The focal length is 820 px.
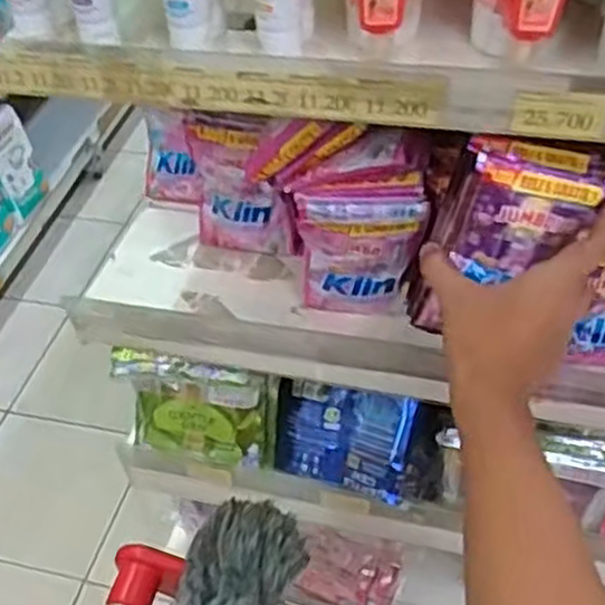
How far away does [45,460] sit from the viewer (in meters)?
1.972

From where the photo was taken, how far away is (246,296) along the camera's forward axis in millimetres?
776

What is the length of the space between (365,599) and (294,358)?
42.6 centimetres

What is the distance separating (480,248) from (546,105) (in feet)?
0.329

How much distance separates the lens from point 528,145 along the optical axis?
56.2cm

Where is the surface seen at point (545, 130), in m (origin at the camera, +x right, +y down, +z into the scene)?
(0.143, -0.101, 0.514)

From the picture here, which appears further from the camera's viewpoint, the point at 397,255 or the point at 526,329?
the point at 397,255

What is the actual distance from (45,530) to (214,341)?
1.376 metres

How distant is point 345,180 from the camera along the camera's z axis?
0.647 meters

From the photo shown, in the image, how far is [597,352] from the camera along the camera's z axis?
665 mm

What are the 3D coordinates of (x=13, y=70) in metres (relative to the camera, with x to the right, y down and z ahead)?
(-0.203, -0.161, 0.581)

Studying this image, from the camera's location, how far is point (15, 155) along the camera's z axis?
2498 mm

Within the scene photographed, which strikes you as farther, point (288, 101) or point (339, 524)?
point (339, 524)

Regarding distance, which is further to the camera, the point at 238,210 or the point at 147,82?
the point at 238,210

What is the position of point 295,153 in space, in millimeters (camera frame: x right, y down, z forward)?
(-7, -111, 635)

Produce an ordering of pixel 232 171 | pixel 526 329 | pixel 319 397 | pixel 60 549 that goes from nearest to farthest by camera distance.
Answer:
pixel 526 329
pixel 232 171
pixel 319 397
pixel 60 549

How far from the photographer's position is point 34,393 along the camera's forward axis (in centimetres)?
224.7

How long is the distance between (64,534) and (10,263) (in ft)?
2.981

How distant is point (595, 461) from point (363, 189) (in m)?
0.305

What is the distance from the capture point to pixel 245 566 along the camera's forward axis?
0.602 metres

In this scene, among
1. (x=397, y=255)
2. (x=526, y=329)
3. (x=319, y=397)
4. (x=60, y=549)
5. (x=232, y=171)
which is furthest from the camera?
(x=60, y=549)

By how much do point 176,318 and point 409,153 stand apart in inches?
9.82

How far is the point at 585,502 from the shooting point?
2.399 ft
